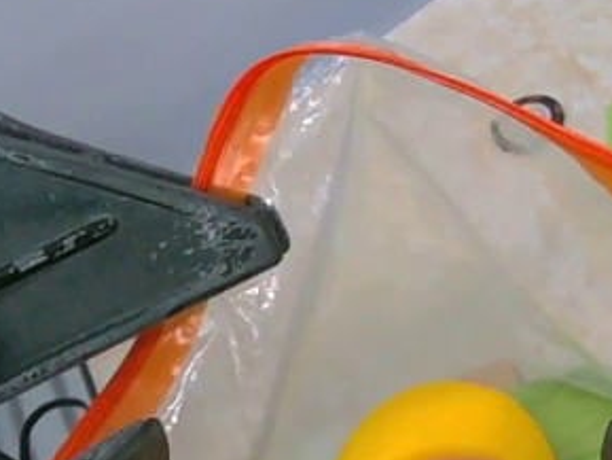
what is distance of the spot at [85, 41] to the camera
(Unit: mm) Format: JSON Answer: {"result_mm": 609}
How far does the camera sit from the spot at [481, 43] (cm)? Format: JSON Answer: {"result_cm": 55.9}
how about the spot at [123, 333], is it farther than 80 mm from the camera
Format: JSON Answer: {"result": true}
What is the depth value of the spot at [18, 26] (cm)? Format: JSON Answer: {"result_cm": 58.9}
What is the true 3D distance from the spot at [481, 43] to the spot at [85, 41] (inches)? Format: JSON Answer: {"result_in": 9.8}
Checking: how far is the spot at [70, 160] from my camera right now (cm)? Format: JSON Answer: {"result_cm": 20.0}
